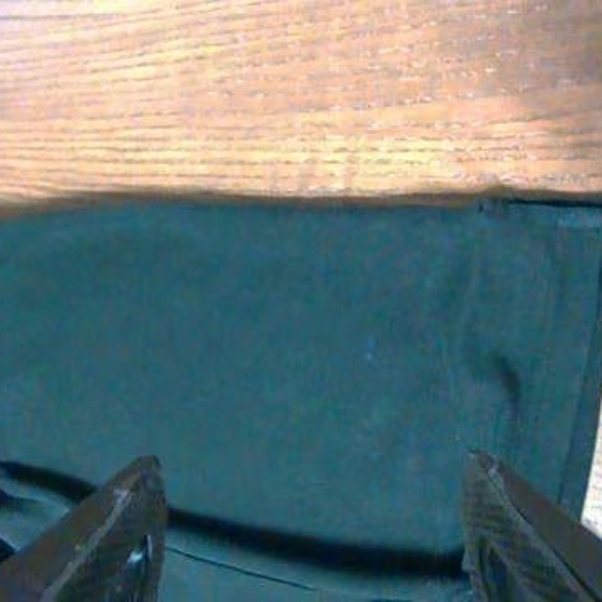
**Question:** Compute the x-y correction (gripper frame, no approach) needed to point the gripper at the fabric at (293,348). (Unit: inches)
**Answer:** 0.3 left, then 2.3 down

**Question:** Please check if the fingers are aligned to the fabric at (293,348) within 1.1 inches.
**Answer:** no

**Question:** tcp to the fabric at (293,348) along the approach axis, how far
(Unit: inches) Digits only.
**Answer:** 6.2

